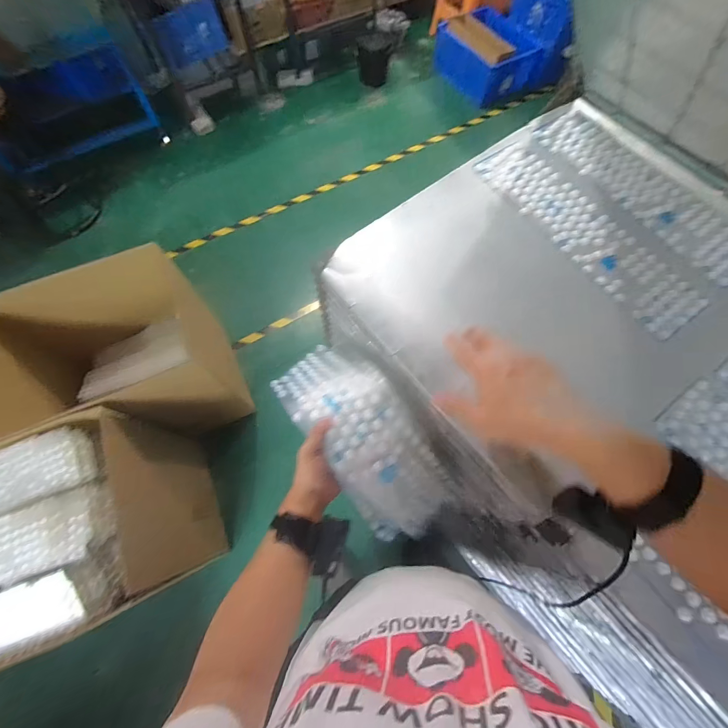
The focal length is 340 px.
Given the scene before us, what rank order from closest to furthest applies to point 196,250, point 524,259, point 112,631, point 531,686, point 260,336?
point 531,686, point 524,259, point 112,631, point 260,336, point 196,250

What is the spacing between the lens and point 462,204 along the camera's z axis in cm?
60.9

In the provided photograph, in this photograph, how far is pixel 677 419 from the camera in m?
0.47

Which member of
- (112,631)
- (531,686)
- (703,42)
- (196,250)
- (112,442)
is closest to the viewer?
(531,686)

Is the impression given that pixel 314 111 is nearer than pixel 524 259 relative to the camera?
No

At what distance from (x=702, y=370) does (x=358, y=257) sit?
52.8 centimetres

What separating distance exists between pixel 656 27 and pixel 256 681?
2.803 feet

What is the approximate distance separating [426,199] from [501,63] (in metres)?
2.21

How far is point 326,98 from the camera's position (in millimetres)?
2363

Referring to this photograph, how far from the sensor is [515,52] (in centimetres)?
204.1

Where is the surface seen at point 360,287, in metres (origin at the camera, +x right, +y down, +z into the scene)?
(-0.005, -0.119, 0.536)

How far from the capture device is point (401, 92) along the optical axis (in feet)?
7.60

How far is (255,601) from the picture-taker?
0.40 m

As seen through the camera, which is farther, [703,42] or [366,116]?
[366,116]

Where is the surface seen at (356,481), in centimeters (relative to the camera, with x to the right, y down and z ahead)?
(-1.0, 16.5, 48.3)

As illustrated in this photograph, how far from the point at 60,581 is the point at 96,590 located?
0.08 metres

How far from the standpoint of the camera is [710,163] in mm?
589

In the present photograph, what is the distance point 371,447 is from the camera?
18.83 inches

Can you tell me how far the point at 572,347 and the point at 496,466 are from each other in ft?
0.72

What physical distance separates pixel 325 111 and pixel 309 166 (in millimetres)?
350

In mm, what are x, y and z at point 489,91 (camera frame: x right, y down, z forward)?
(777, -1694, 2140)

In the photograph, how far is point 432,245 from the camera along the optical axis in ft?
1.90
